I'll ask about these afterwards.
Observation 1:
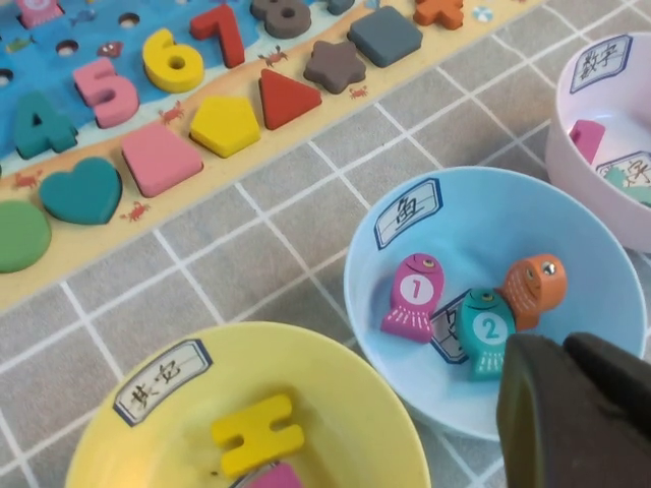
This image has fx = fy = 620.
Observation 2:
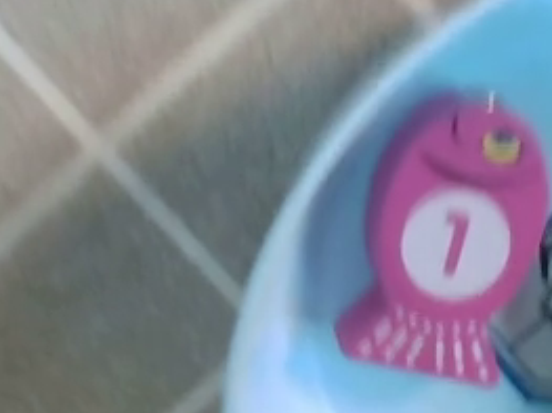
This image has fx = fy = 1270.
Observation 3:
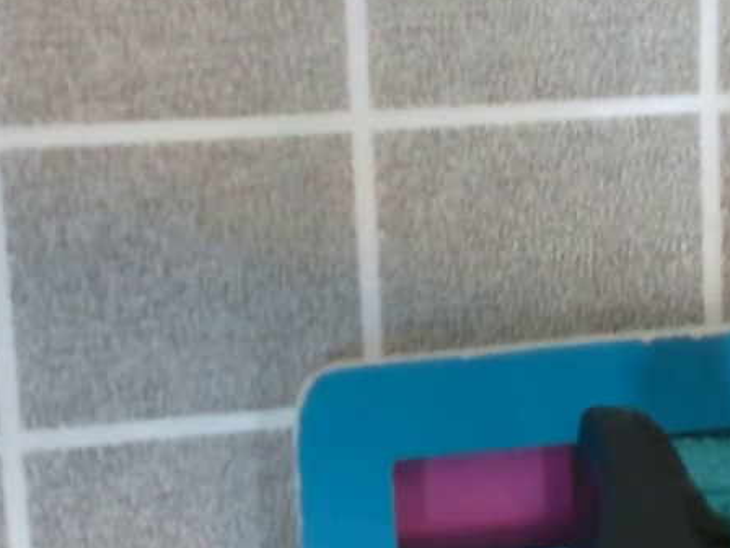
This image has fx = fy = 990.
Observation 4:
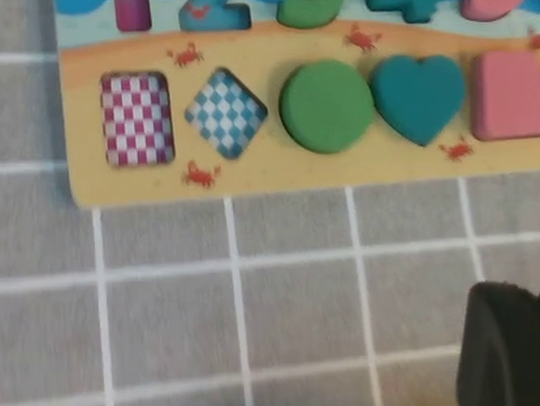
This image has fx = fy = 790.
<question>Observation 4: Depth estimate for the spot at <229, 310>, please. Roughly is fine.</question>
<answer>29 centimetres.</answer>
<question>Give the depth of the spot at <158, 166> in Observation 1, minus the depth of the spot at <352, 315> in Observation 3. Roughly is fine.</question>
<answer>18 centimetres.</answer>
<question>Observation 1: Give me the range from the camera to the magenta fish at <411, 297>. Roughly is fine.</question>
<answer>28 centimetres.</answer>
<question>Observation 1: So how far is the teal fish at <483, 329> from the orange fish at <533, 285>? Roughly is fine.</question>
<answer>3 centimetres.</answer>
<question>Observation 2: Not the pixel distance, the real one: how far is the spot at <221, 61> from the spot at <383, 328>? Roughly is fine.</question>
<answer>4 centimetres.</answer>
